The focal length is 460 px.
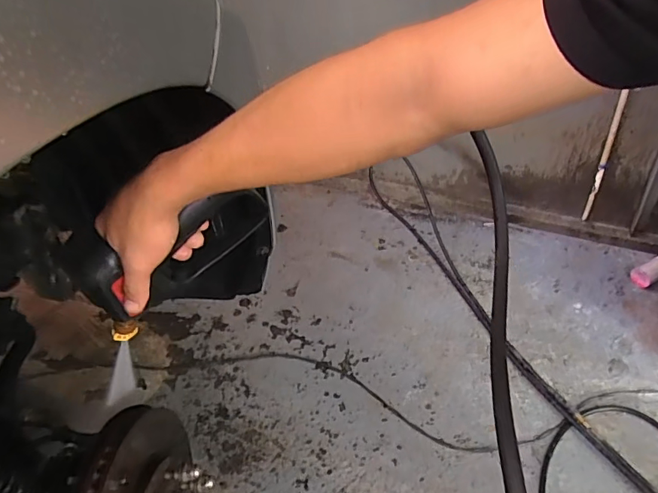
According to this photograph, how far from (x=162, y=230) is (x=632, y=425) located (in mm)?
1217

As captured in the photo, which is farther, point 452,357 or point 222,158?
point 452,357

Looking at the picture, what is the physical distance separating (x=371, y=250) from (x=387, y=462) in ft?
2.526

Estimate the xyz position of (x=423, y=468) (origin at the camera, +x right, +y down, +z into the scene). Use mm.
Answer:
(227, 525, 1080)

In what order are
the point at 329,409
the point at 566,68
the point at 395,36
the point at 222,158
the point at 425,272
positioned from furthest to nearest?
the point at 425,272 → the point at 329,409 → the point at 222,158 → the point at 395,36 → the point at 566,68

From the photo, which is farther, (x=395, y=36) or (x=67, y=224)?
(x=67, y=224)

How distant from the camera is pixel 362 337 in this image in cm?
138.6

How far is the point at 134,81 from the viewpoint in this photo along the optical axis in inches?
14.51

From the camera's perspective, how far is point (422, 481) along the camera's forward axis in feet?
3.462

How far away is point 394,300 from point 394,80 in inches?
48.83

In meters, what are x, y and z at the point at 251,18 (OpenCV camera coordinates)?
(-0.231, -0.695, 1.416)

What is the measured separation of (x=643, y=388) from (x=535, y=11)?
1279 mm

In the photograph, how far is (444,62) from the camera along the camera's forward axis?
0.885ft

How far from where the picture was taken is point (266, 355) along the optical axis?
1369 millimetres

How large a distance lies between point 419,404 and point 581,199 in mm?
980

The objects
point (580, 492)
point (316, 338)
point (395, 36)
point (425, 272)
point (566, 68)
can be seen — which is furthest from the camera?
point (425, 272)

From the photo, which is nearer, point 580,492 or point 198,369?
point 580,492

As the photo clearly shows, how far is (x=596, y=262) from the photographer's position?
1.517 meters

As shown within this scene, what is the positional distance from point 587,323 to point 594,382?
204mm

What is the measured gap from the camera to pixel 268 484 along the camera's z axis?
109.5 cm

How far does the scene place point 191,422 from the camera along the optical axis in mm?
1231

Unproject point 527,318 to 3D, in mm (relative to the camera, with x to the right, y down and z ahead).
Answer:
(605, 219, 1351)

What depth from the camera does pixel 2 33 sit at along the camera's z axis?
25.6 cm
